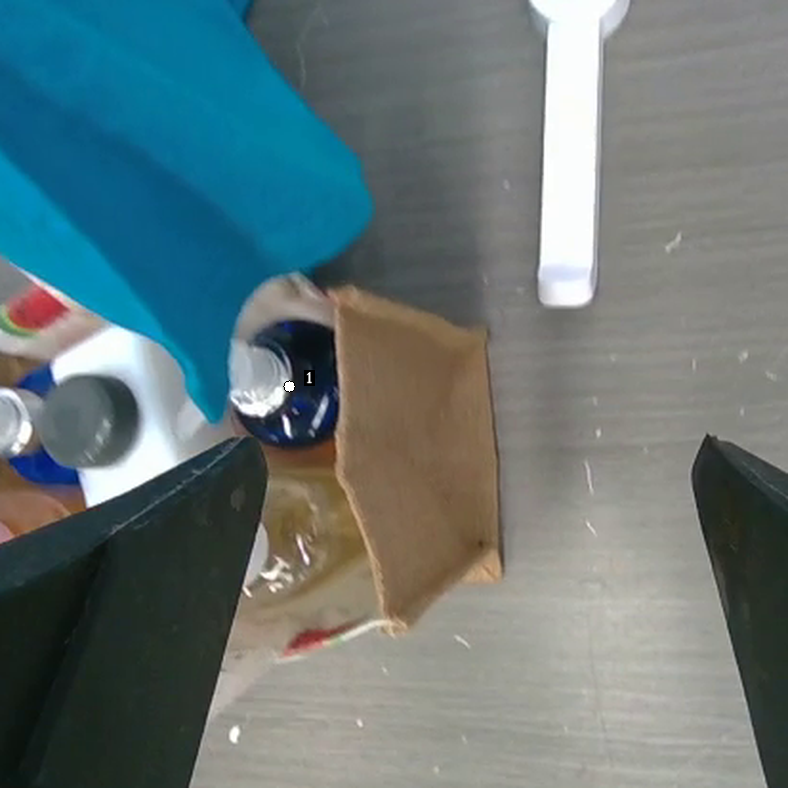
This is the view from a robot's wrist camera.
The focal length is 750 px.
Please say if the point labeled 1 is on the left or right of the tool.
Left.
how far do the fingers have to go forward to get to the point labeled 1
3.7 in.
